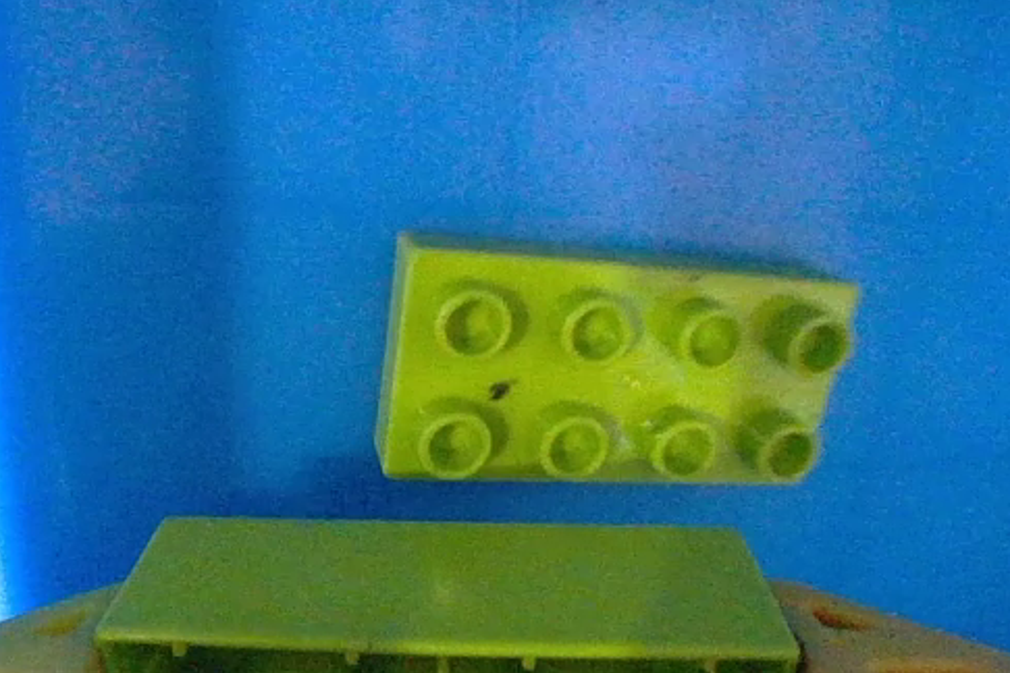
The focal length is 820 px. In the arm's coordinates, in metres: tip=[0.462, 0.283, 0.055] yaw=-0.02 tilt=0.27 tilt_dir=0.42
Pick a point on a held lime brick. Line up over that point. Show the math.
Held lime brick: at (447, 597)
Going straight down, the gripper lands at: (450, 634)
Error right in the picture ~ -0.002 m
Error up in the picture ~ 0.014 m
Picture right, in the arm's axes = (cos(yaw), sin(yaw)) = (cos(-0.02), sin(-0.02)) = (1.000, -0.020)
Picture up, in the arm's axes = (-sin(yaw), cos(yaw)) = (0.020, 1.000)
Move = error right * picture right + error up * picture up = -0.002 * (1.000, -0.020) + 0.014 * (0.020, 1.000) = (-0.002, 0.014) m
Target = tip + move = (0.462, 0.283) + (-0.002, 0.014) = (0.460, 0.297) m
Length of the move = sqrt((-0.002)**2 + 0.014**2) = 0.014 m
Lined up before moving (within 0.02 m)? 0.014 < 0.02, so yes
